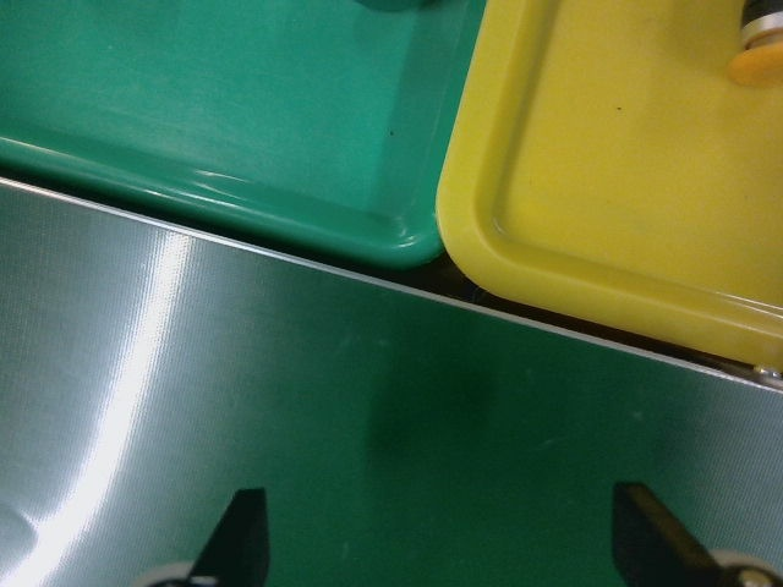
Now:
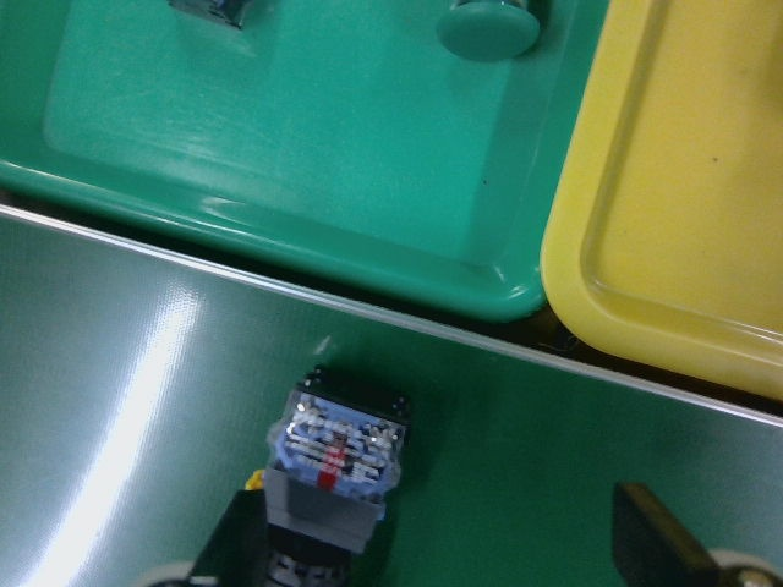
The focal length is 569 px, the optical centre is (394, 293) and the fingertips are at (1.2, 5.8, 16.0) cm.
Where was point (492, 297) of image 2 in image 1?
[391, 244]
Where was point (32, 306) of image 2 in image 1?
out of view
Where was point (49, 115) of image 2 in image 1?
out of view
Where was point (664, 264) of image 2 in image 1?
[570, 215]
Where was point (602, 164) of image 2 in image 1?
[495, 107]
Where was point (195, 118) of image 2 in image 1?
[105, 70]
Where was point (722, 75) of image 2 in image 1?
[625, 24]
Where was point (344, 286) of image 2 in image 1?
[260, 237]
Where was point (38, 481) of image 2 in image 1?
out of view
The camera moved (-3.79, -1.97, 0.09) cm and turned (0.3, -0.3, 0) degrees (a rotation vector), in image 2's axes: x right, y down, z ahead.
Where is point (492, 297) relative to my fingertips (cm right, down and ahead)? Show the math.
Same point in image 1: (391, 244)
Lens distortion: small
Corrected for the turn = (391, 244) rotated by (-0.3, 0.3, 0) degrees = (394, 247)
Shift in x = 394 - 492 = -98 px
Pixels from centre = 394 - 394 = 0 px
Depth = (focal length · move right - pixels from centre · move ahead) / shift = (569 · (-3.79) - 0 · 0.09) / (-98) = (-2156.51 - 0) / (-98) = -2156.51 / (-98) = 22.0 cm
Right of the camera = (x - centre x) · depth / focal length = (492 - 394) · 22.0 / 569 = 3.8 cm
Down from the camera = (y - centre y) · depth / focal length = (297 - 293) · 22.0 / 569 = 0.2 cm
Offset = (right, down, depth) - fingertips = (3.8, 0.2, 22.0) - (1.2, 5.8, 16.0) = (2.6, -5.6, 6.0) cm
Between the fingers? no
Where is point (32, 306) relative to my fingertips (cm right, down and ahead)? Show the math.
Same point in image 1: out of view, so can't triangulate
Estimated depth ≈ 18.4 cm
Right of the camera = (x - centre x) · depth / focal length = (32 - 394) · 18.4 / 569 = -11.7 cm
Down from the camera = (y - centre y) · depth / focal length = (306 - 293) · 18.4 / 569 = 0.4 cm
Offset = (right, down, depth) - fingertips = (-11.7, 0.4, 18.4) - (1.2, 5.8, 16.0) = (-12.9, -5.4, 2.4) cm
Between the fingers? no
